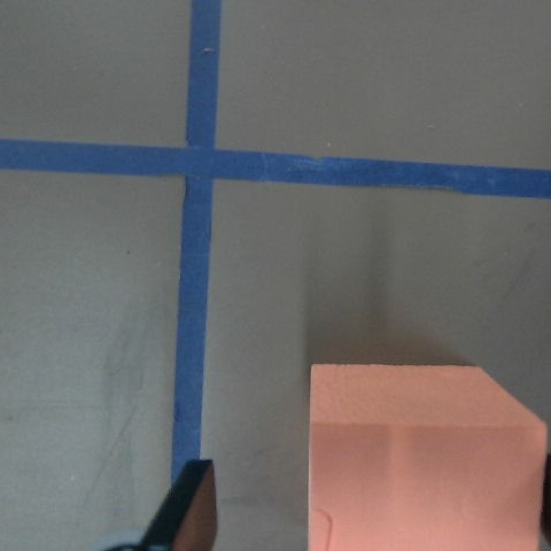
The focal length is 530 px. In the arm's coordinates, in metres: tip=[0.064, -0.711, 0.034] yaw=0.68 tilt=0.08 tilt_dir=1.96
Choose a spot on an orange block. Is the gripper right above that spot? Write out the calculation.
Orange block: pixel (427, 458)
Going straight down, the gripper lands at: (374, 471)
Offset right in the picture ≈ 0.011 m
Offset up in the picture ≈ 0.015 m
Picture right, in the arm's axes = (cos(yaw), sin(yaw)) = (cos(0.68), sin(0.68)) = (0.778, 0.629)
Picture up, in the arm's axes = (-sin(yaw), cos(yaw)) = (-0.629, 0.778)
Move = offset right × picture right + offset up × picture up = 0.011 × (0.778, 0.629) + 0.015 × (-0.629, 0.778) = (-0.001, 0.019) m
New position = tip + move = (0.064, -0.711) + (-0.001, 0.019) = (0.063, -0.692) m
Length of the move = √((-0.001)² + 0.019²) = 0.019 m
Lined up (within 0.02 m)? 0.019 < 0.02, so yes
